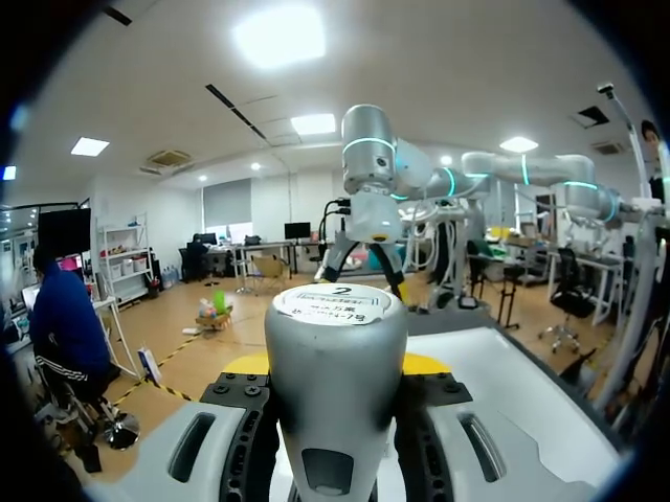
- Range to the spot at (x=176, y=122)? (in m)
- 1.829 metres
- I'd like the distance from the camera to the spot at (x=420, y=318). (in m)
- 0.721 metres
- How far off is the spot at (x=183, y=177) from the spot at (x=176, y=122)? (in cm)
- 238.5 centimetres
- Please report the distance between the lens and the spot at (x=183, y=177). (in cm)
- 377.0 centimetres
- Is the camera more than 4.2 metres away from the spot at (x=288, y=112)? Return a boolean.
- false
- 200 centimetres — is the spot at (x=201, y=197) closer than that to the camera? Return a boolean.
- false
